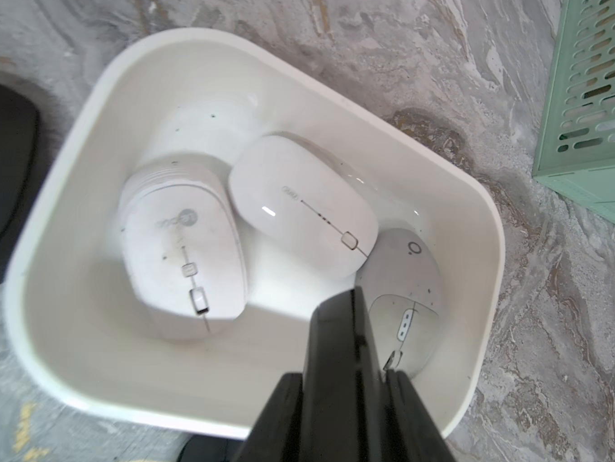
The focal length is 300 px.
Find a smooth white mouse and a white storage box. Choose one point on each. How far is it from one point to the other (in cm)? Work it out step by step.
Smooth white mouse: pixel (292, 196), depth: about 19.8 cm
White storage box: pixel (193, 92), depth: about 18.5 cm
Gap across the image: about 8.2 cm
Depth gap = 19.8 - 18.5 = 1.3 cm
Straight-line distance = sqrt(gap across the image^2 + depth gap^2) = sqrt(8.2^2 + 1.3^2) = 8.3 cm
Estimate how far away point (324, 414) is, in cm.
6.8
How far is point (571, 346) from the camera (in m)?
0.347
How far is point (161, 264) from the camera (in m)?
0.164
